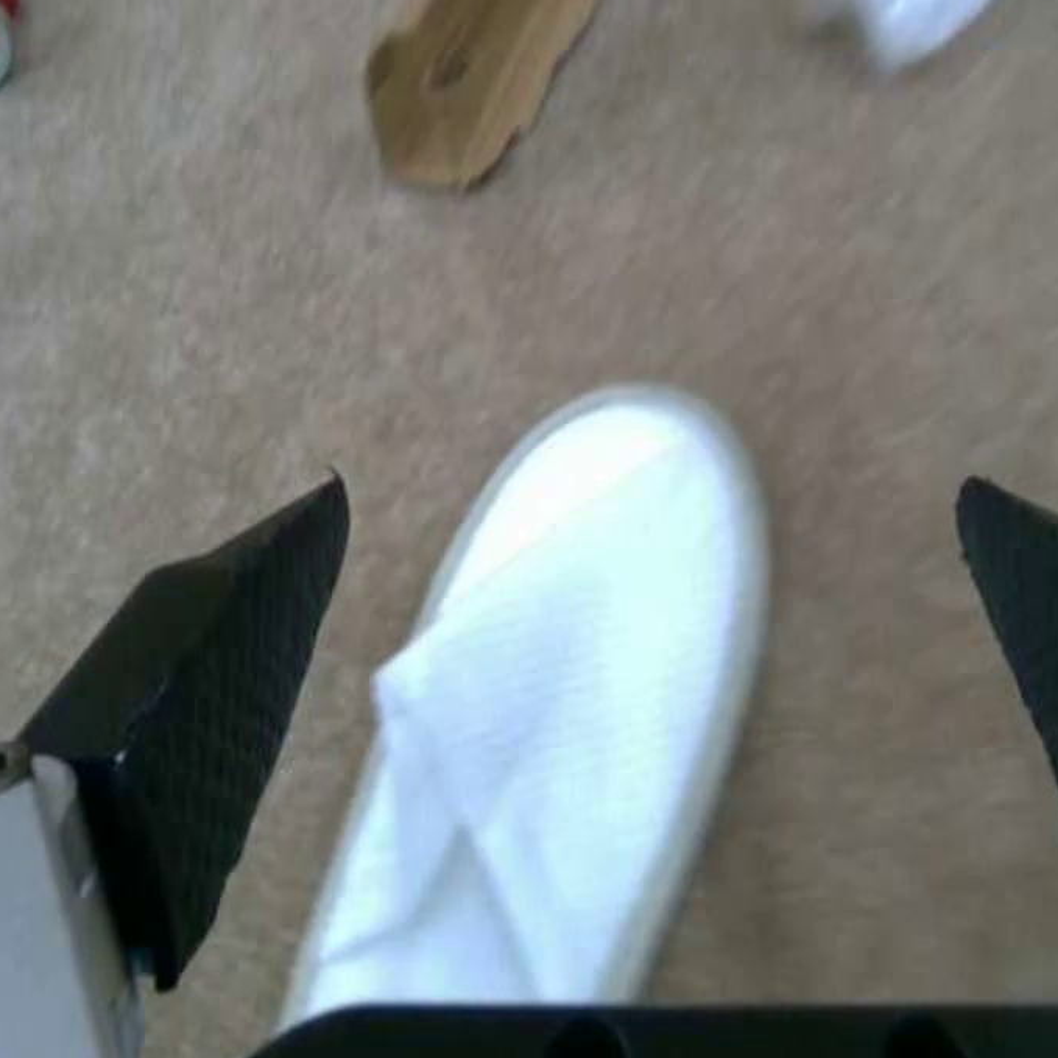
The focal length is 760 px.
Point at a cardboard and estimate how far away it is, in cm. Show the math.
Pixel: (455, 80)
Endpoints: (416, 12), (549, 86)
Span in pixels = √((549 - 416)² + (86 - 12)²) = 152 px
Real span ≈ 7.6 cm
Distance from the camera = focal length · real span / span in pixels = 760 · 7.6 / 152 = 38.0 cm
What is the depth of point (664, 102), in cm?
39.6
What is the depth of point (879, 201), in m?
0.340
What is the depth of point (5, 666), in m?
0.313
